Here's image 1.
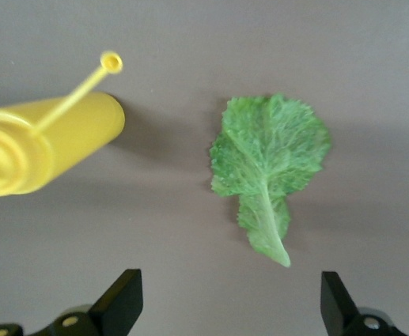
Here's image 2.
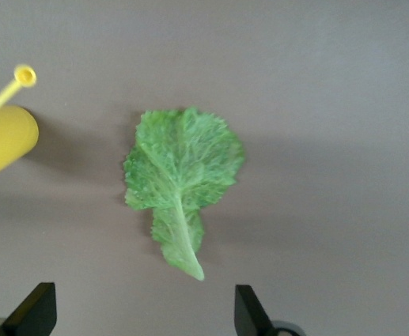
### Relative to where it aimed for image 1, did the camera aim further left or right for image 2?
right

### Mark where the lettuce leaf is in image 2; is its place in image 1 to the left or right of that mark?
right

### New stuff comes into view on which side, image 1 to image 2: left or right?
right

